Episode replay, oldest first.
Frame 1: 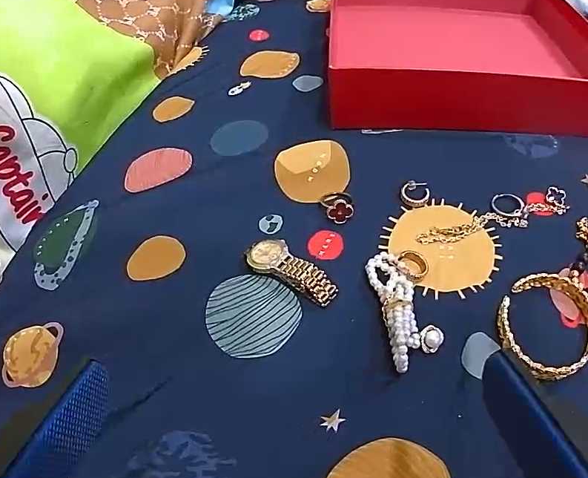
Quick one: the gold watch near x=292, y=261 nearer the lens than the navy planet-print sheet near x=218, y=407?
nope
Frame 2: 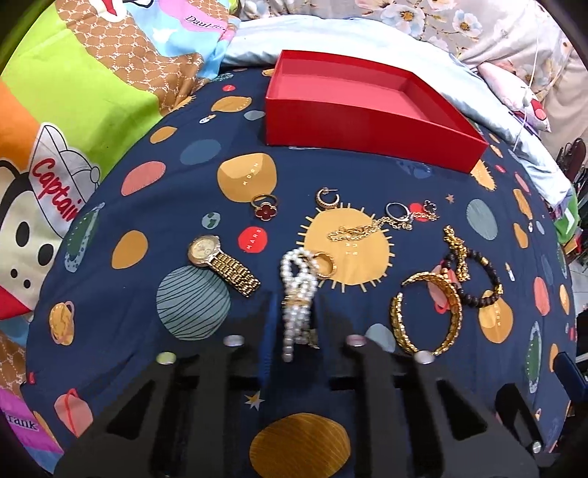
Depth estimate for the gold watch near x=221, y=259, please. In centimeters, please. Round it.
13
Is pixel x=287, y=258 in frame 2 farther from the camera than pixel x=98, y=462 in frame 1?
nope
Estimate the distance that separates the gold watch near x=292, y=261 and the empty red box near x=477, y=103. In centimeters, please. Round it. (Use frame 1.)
17
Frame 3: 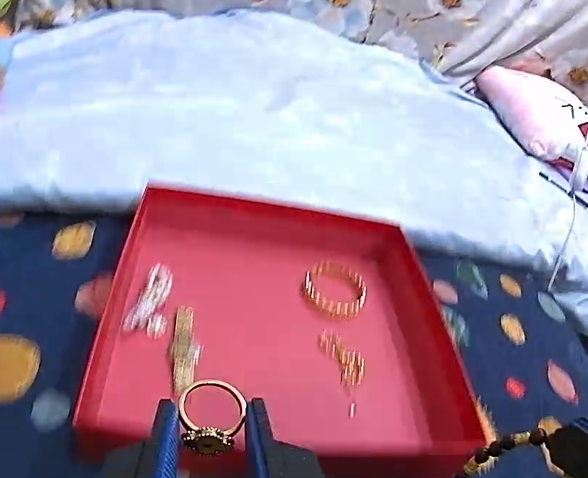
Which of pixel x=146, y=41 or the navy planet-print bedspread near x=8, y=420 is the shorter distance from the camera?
navy planet-print bedspread near x=8, y=420
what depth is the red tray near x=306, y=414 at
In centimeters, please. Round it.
28
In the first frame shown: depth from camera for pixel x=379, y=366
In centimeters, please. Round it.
20
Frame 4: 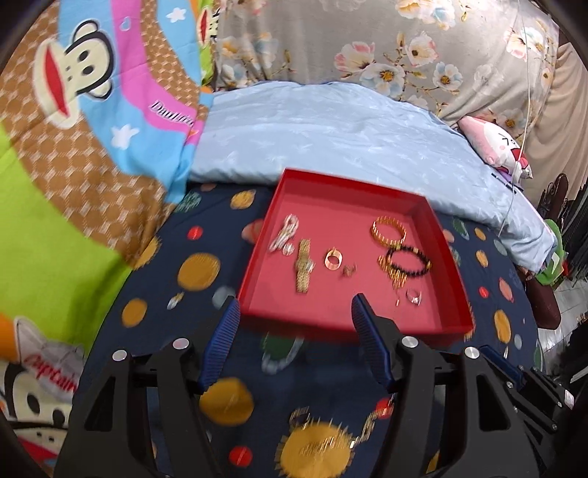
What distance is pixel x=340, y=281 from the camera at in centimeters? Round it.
26
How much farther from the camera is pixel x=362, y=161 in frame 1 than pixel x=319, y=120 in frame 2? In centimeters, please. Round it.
11
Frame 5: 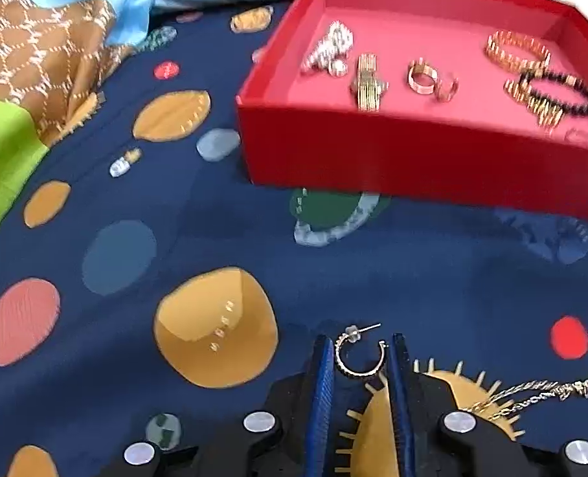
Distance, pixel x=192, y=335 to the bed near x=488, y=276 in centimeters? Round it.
12
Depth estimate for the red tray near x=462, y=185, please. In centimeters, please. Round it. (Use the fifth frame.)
17
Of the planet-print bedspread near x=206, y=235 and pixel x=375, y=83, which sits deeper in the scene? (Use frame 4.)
pixel x=375, y=83
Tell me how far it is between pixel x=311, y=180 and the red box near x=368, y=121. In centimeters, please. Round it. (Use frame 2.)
8
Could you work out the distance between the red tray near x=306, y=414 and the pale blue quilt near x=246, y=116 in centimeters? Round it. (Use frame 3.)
42
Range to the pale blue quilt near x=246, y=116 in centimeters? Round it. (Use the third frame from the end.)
59
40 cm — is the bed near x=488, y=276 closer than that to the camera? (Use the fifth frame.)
yep
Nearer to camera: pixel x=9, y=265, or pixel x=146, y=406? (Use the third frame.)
pixel x=146, y=406
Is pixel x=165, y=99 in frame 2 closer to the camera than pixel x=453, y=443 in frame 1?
nope
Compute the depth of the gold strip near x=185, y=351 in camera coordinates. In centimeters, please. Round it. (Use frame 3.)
29
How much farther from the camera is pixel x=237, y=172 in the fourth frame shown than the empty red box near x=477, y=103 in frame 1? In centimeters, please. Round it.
7
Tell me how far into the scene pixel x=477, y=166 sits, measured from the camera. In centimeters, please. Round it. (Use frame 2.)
22
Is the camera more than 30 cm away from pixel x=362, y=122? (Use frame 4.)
yep
